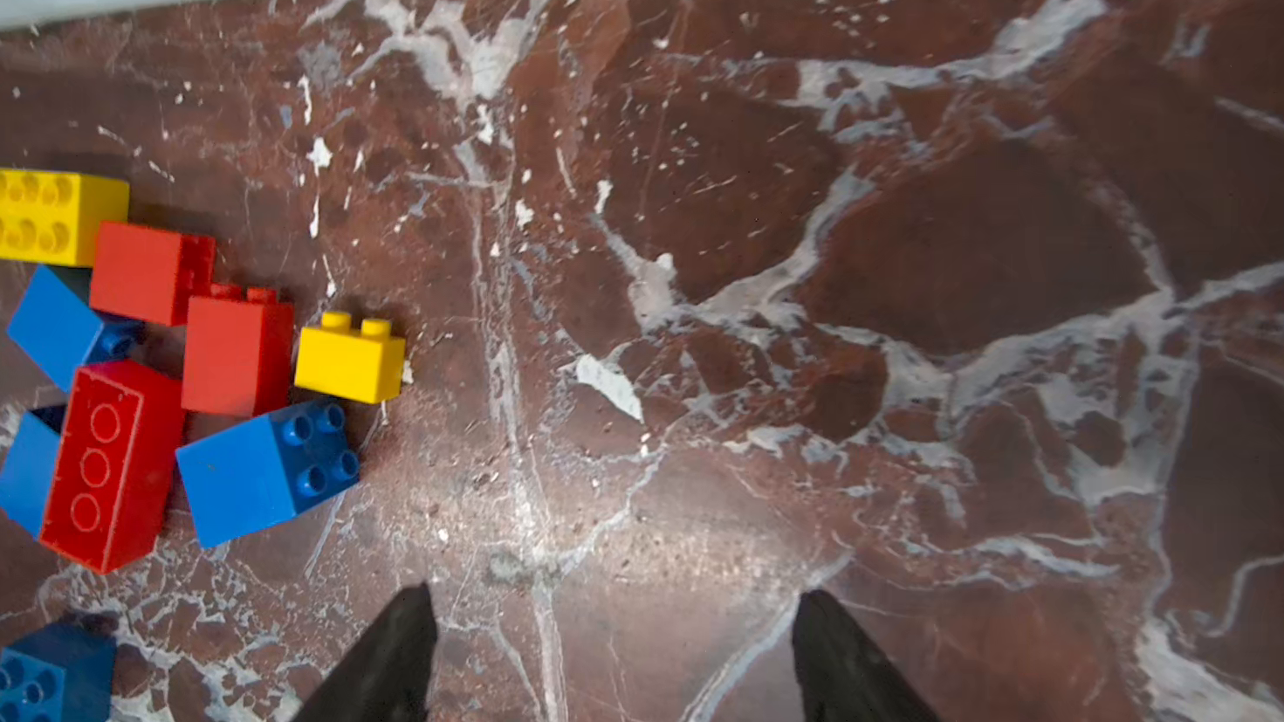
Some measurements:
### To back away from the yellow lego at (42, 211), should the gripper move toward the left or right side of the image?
Right.

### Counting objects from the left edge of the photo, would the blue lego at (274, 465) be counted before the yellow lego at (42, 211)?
No.

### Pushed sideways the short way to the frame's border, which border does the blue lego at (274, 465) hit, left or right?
Left.

